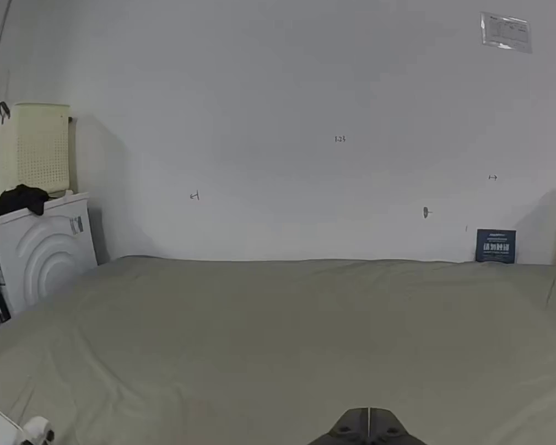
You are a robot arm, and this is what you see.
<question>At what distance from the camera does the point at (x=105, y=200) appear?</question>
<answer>1.56 m, roughly.</answer>
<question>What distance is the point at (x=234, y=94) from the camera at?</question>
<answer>The depth is 1.27 m.</answer>
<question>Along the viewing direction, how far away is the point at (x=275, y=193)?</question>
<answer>Depth: 1.28 m.</answer>
